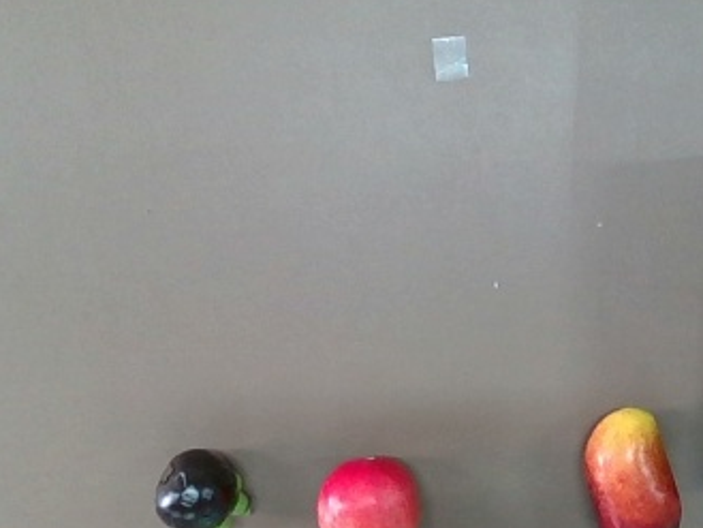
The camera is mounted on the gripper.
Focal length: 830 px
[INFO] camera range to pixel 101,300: 66 centimeters
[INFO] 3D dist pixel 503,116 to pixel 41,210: 36 centimeters
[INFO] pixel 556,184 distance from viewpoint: 61 centimeters
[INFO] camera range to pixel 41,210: 66 centimeters
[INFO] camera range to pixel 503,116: 61 centimeters
